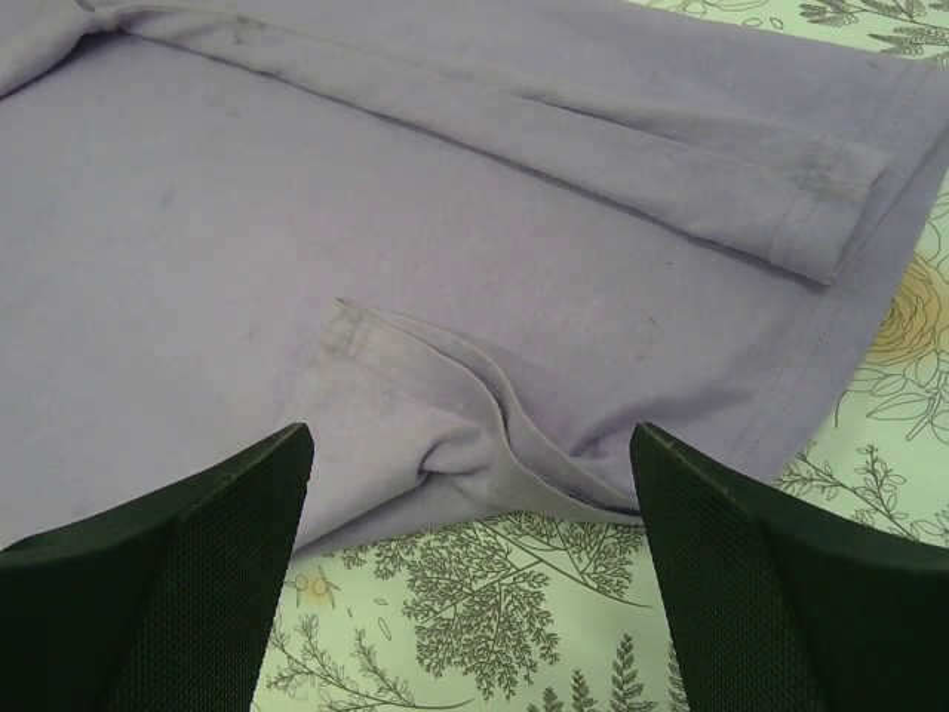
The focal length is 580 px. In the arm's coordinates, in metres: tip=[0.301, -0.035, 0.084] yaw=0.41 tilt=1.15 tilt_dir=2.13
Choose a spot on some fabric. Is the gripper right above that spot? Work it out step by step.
Fabric: pixel (528, 177)
Spot straight below the gripper: (521, 457)
Offset right in the picture ≈ 0.001 m
Offset up in the picture ≈ 0.115 m
Picture right, in the arm's axes = (cos(yaw), sin(yaw)) = (cos(0.41), sin(0.41)) = (0.917, 0.399)
Picture up, in the arm's axes = (-sin(yaw), cos(yaw)) = (-0.399, 0.917)
Move = offset right · picture right + offset up · picture up = 0.001 · (0.917, 0.399) + 0.115 · (-0.399, 0.917) = (-0.045, 0.106) m
New position = tip + move = (0.301, -0.035) + (-0.045, 0.106) = (0.256, 0.071) m
Distance to move = √((-0.045)² + 0.106²) = 0.115 m
Lined up (within 0.02 m)? 0.115 ≥ 0.02, so no
